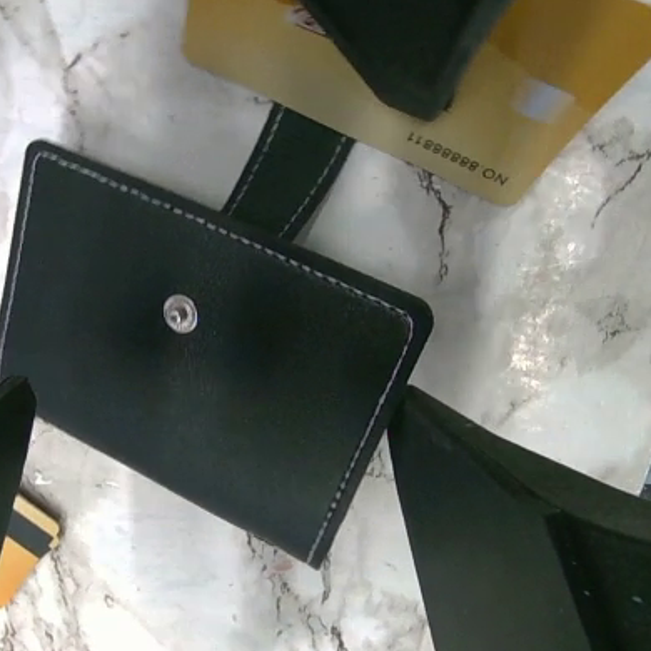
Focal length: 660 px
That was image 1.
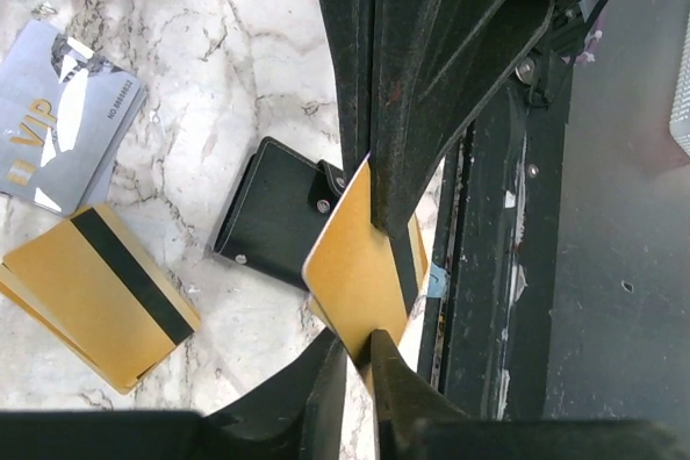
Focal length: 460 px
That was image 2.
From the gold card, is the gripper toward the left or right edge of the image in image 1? Left.
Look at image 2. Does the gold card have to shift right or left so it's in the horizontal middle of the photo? Right.
